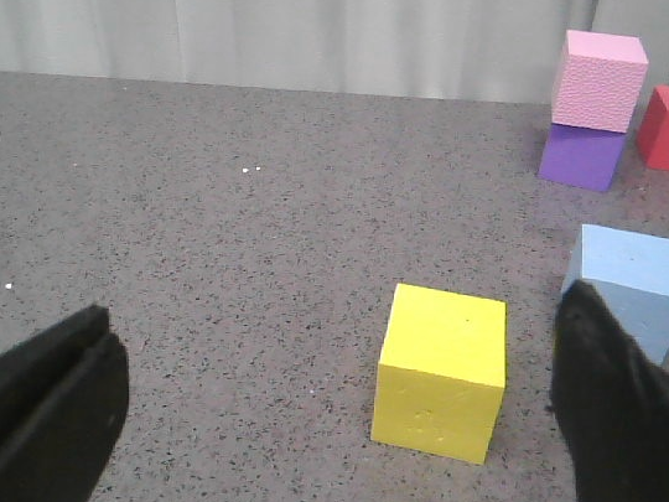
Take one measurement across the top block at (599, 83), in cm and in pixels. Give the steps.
Physical size ≈ 8.1 cm
Edges: (593, 128), (606, 34)
Apparent size = √((606 - 593)² + (128 - 34)²) = 95 px
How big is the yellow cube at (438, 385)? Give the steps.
Physical size ≈ 8.3 cm
Edges: (425, 450), (459, 294)
Apparent size = √((459 - 425)² + (450 - 294)²) = 160 px
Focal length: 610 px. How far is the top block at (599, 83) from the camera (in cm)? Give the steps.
Depth = focal length · physical size / apparent size = 610 · 8.1 / 95 = 52.0 cm
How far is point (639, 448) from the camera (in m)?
0.079
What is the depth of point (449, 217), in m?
0.501
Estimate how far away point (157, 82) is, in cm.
69.7
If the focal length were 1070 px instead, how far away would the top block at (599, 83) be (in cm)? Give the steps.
Depth = focal length · physical size / apparent size = 1070 · 8.1 / 95 = 91.2 cm
